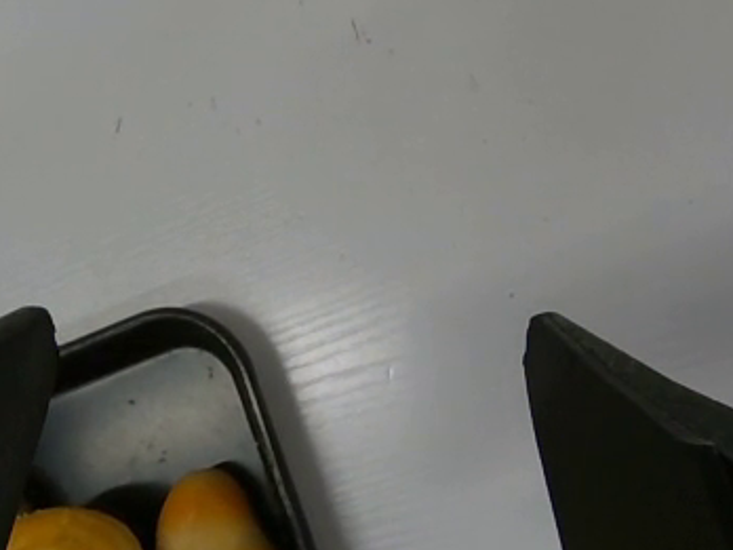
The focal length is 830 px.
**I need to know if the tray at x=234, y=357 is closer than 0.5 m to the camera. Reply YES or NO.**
YES

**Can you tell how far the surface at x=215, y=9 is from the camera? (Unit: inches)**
Looking through the camera, the surface at x=215, y=9 is about 14.3 in away.

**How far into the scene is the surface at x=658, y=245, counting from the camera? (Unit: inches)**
The z-distance from the camera to the surface at x=658, y=245 is 12.7 in.

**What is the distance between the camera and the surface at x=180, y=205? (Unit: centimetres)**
The surface at x=180, y=205 is at a depth of 36.1 cm.

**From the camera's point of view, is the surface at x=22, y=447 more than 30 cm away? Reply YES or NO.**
NO

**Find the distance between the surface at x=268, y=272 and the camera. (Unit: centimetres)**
The z-distance from the camera to the surface at x=268, y=272 is 35.1 cm.

